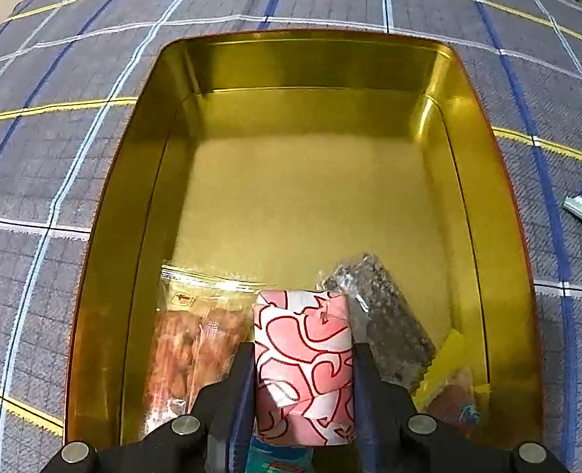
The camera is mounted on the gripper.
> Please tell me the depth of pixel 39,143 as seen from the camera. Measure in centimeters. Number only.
23.6
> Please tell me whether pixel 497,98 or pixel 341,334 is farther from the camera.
pixel 497,98
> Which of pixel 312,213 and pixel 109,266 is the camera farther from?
pixel 312,213
